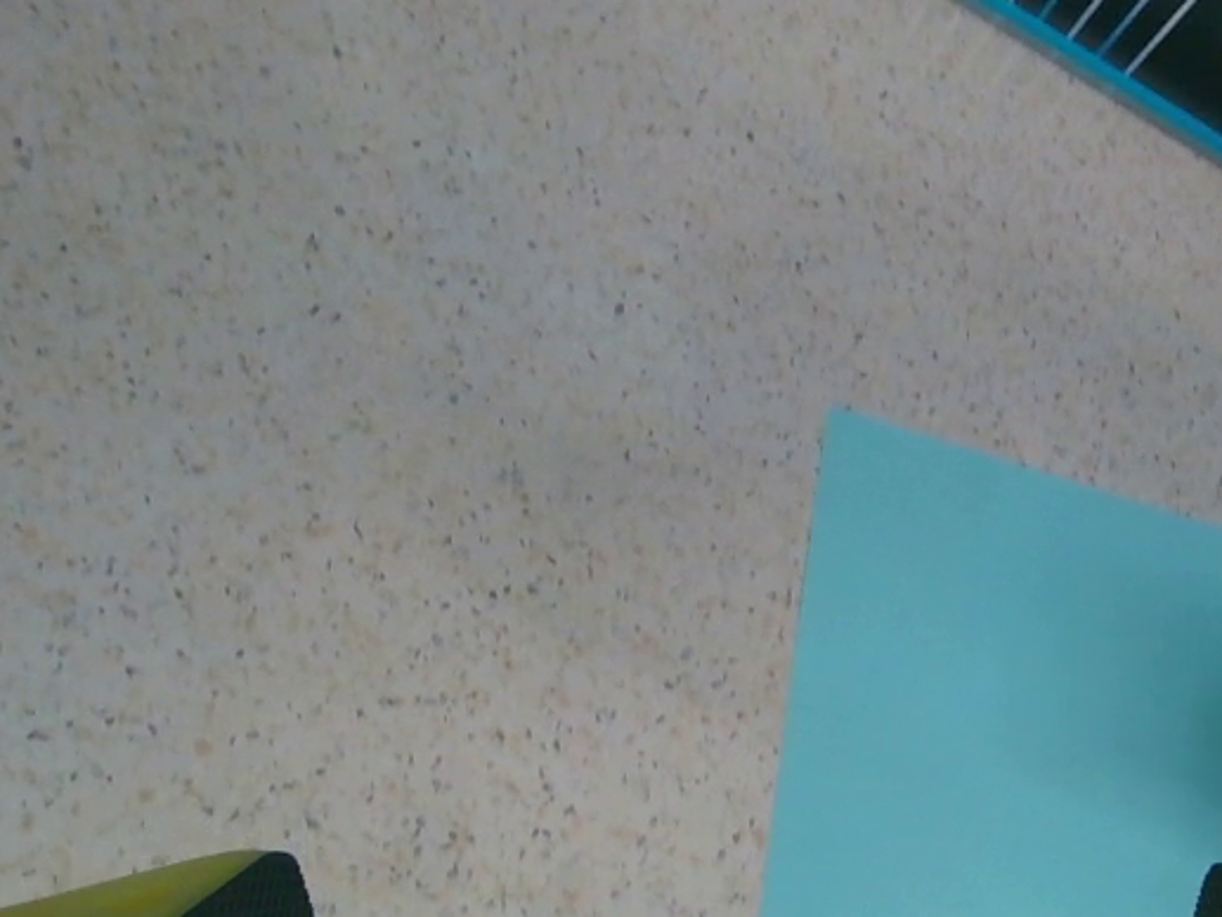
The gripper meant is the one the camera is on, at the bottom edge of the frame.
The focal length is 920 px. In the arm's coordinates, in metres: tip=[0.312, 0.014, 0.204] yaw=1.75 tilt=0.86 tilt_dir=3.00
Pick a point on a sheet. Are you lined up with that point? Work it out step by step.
Sheet: pixel (1010, 707)
Going straight down, the gripper lands at: (526, 886)
Gap right in the image ≈ 0.168 m
Gap up in the image ≈ 0.061 m
Image right, in the arm's axes = (cos(yaw), sin(yaw)) = (cos(1.75), sin(1.75)) = (-0.178, 0.984)
Image up, in the arm's axes = (-sin(yaw), cos(yaw)) = (-0.984, -0.178)
Move = gap right × image right + gap up × image up = 0.168 × (-0.178, 0.984) + 0.061 × (-0.984, -0.178) = (-0.090, 0.154) m
Target = tip + move = (0.312, 0.014) + (-0.090, 0.154) = (0.222, 0.168) m
Length of the move = √((-0.090)² + 0.154²) = 0.178 m
Lined up (within 0.02 m)? 0.178 ≥ 0.02, so no
